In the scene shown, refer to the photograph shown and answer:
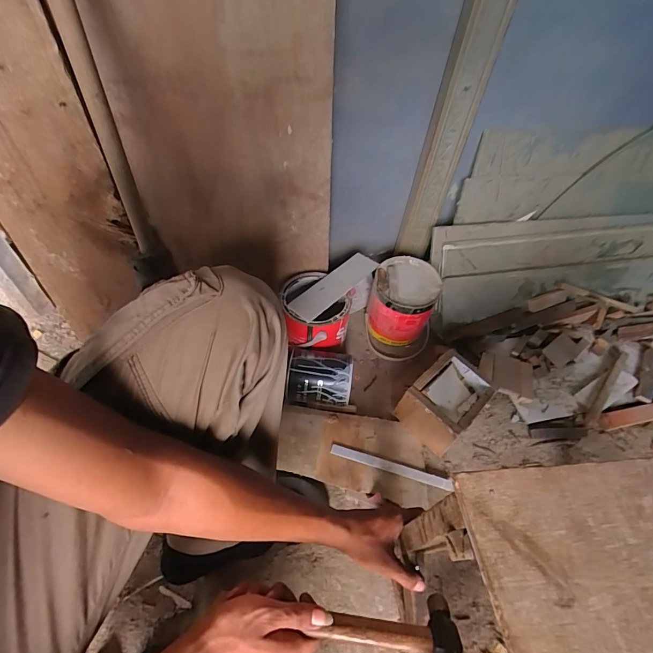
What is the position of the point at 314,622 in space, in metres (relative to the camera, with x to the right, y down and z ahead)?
(-0.012, 0.292, 0.363)

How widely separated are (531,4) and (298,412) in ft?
2.729

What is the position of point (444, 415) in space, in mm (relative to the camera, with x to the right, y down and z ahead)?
(216, 163, 673)

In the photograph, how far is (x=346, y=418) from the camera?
2.492 feet

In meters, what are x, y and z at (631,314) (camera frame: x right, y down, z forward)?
(0.824, -0.031, 0.995)

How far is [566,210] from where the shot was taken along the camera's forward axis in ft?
3.030

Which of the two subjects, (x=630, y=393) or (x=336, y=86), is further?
(x=630, y=393)

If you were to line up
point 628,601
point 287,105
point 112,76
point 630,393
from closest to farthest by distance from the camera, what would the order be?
point 628,601 < point 112,76 < point 287,105 < point 630,393

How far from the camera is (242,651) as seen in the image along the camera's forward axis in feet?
1.089

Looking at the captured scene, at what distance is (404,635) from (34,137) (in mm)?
768

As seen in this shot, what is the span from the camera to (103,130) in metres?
0.471

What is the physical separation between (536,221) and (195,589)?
105.8 centimetres

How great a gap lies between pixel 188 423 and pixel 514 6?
0.810m

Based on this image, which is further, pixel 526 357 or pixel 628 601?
pixel 526 357

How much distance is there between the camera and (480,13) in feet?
1.987

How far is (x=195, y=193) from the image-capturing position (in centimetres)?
67.2

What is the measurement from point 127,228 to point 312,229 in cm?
34.0

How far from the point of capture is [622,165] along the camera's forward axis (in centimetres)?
87.8

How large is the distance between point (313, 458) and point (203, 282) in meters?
0.479

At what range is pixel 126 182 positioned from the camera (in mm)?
515

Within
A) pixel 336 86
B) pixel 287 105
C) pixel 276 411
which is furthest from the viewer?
pixel 336 86

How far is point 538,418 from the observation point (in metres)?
0.800

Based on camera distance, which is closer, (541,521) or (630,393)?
(541,521)
